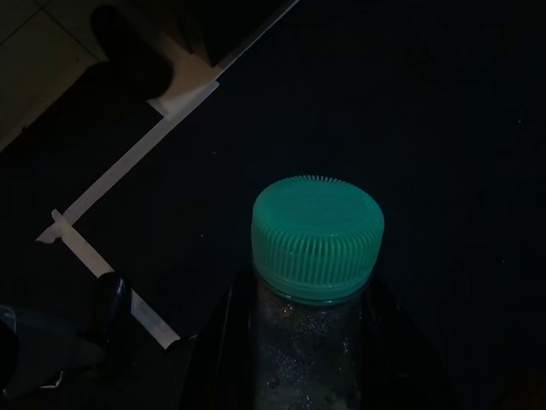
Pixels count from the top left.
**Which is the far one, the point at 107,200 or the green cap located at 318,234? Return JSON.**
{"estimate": "point at 107,200"}

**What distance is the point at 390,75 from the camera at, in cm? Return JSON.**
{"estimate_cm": 68.2}

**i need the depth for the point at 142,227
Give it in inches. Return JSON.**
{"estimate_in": 25.6}

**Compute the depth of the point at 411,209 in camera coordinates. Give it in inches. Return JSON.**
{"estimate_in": 25.0}

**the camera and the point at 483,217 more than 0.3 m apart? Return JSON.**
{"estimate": true}

